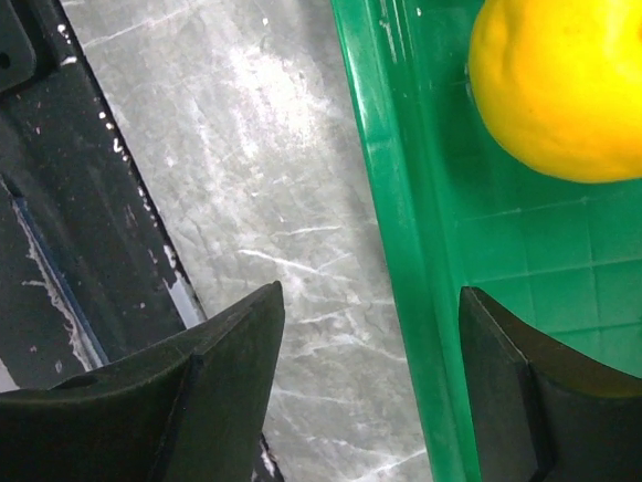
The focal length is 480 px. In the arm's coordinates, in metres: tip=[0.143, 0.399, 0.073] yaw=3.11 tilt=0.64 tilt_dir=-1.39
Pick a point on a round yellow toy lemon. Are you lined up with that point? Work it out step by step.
Round yellow toy lemon: at (617, 56)
Going straight down, the gripper lands at: (398, 246)
Error right in the picture ~ 0.061 m
Error up in the picture ~ 0.068 m
Picture right, in the arm's axes = (cos(yaw), sin(yaw)) = (cos(3.11), sin(3.11)) = (-1.000, 0.032)
Picture up, in the arm's axes = (-sin(yaw), cos(yaw)) = (-0.032, -1.000)
Move = error right * picture right + error up * picture up = 0.061 * (-1.000, 0.032) + 0.068 * (-0.032, -1.000) = (-0.063, -0.066) m
New position = tip + move = (0.143, 0.399) + (-0.063, -0.066) = (0.080, 0.333) m
Distance to move = sqrt((-0.063)**2 + (-0.066)**2) = 0.091 m
Lined up (within 0.02 m)? 0.091 >= 0.02, so no
